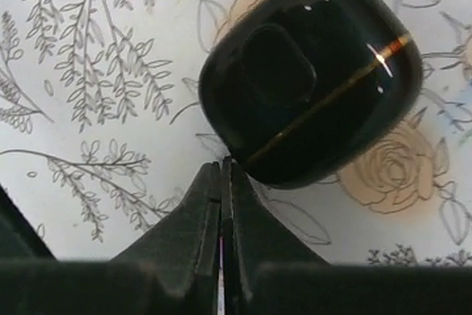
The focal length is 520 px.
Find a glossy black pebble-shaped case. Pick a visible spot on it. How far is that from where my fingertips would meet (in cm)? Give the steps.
Where the fingertips would meet: at (222, 175), depth ~ 14.9 cm
Glossy black pebble-shaped case: at (315, 74), depth ~ 11.8 cm
Forward = object depth - fingertip depth = 11.8 - 14.9 = -3.1 cm
Right of the fingertips ~ 2.2 cm
Down from the fingertips ~ -2.7 cm
Straight-line distance = sqrt(forward**2 + right**2 + down**2) = sqrt((-3.1)**2 + 2.2**2 + (-2.7)**2) = 4.7 cm
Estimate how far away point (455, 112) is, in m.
0.129
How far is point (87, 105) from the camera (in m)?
0.173
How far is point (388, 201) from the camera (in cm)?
13.9
